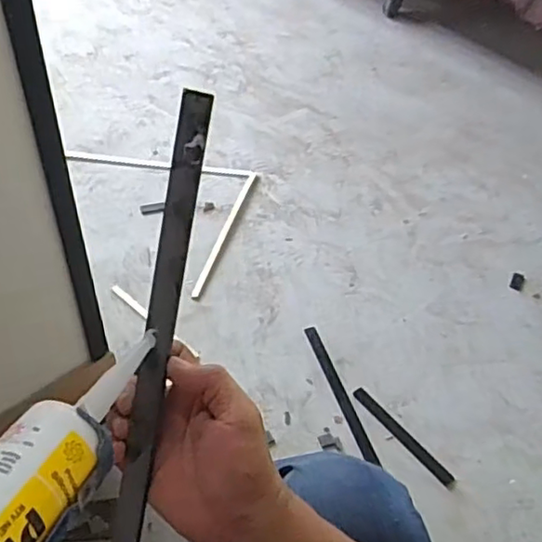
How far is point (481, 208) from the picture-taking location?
4.540ft

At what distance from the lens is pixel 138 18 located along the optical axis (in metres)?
1.833

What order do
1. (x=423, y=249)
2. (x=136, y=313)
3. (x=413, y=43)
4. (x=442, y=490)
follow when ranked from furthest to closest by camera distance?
(x=413, y=43)
(x=423, y=249)
(x=136, y=313)
(x=442, y=490)

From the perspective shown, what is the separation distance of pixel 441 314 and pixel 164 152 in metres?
0.718

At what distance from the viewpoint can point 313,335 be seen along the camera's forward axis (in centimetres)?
114.2

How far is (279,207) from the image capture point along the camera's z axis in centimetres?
136.0

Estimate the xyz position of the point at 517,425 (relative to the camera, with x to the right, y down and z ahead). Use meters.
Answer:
(0.419, 0.266, 1.055)

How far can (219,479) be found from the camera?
1.244 ft

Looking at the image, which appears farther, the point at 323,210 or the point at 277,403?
the point at 323,210

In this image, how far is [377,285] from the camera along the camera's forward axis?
1.249 meters

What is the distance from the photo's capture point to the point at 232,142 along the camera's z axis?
1.457 meters

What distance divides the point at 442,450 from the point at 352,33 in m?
1.305

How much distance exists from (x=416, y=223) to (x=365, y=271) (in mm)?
176

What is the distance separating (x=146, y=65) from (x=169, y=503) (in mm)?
1489

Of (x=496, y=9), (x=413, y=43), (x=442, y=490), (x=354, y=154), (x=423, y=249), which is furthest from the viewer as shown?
(x=413, y=43)

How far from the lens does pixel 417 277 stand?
4.146 ft

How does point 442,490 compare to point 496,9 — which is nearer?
point 442,490

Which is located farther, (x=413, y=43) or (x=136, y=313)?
(x=413, y=43)

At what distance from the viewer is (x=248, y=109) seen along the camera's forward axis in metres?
1.606

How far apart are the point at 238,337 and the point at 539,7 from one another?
3.742 feet

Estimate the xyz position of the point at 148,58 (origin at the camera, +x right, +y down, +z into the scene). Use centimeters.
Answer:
(-33.0, -56.3, 171.3)

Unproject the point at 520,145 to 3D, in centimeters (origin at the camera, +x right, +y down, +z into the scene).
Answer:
(64.1, -31.8, 165.4)

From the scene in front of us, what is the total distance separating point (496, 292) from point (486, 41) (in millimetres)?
847
